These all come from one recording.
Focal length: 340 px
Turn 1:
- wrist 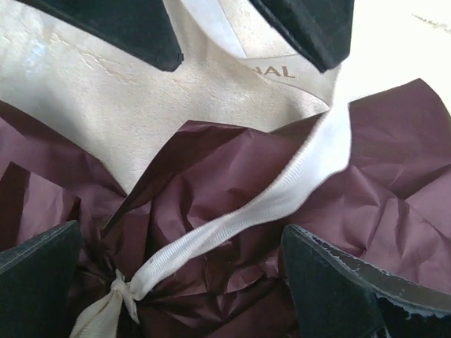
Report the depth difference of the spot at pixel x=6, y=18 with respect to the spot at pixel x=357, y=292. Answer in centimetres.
Close to 12.0 cm.
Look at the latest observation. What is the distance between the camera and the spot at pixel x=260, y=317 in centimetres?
14.0 cm.
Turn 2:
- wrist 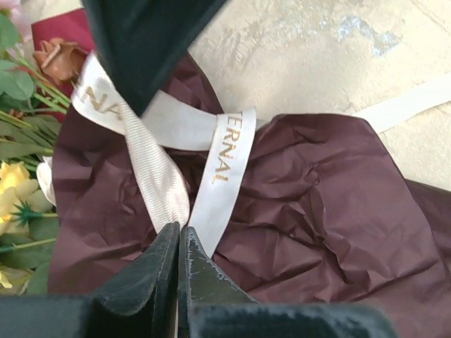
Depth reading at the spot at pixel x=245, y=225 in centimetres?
It's about 22.4 cm away.
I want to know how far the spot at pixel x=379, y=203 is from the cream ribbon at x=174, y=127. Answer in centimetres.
roughly 13.7 cm
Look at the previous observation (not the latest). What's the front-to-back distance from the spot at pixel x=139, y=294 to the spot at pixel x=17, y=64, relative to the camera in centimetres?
The spot at pixel x=17, y=64 sits 6.6 cm further back.
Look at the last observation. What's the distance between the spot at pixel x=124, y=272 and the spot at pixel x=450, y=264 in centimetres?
It's about 22.4 cm.
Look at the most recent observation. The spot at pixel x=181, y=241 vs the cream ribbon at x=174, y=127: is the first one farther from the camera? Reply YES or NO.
NO
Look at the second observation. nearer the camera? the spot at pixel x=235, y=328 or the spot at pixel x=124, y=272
The spot at pixel x=235, y=328 is closer.
